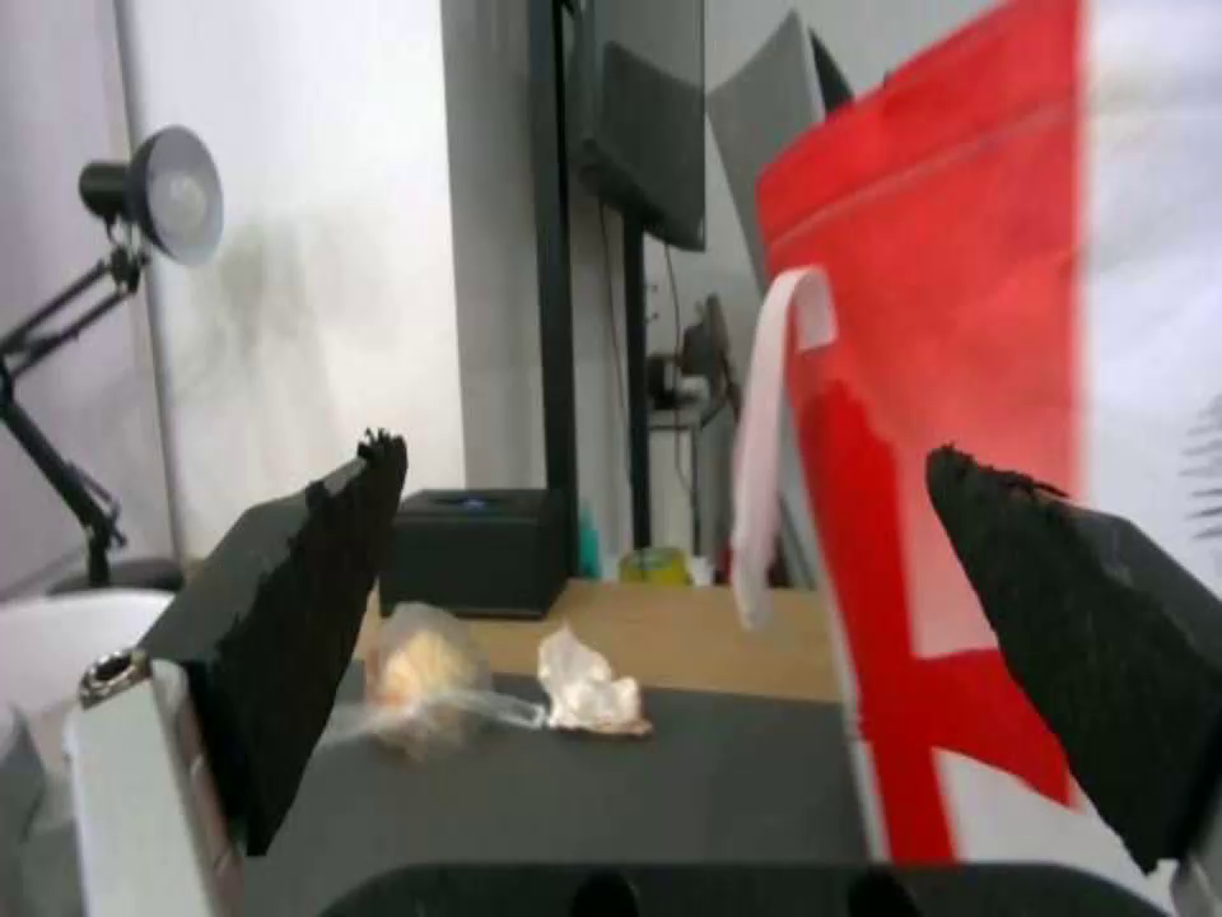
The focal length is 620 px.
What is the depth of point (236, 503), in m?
0.980
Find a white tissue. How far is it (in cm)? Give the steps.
Position in the image: (596, 702)
Endpoints: (540, 679), (634, 679)
Size in the image = 634 - 540 = 94 px
Actual size ≈ 7.8 cm
Distance = focal length * actual size / size in the image = 620 * 7.8 / 94 = 51.4 cm
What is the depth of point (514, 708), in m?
0.492
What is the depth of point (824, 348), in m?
0.226
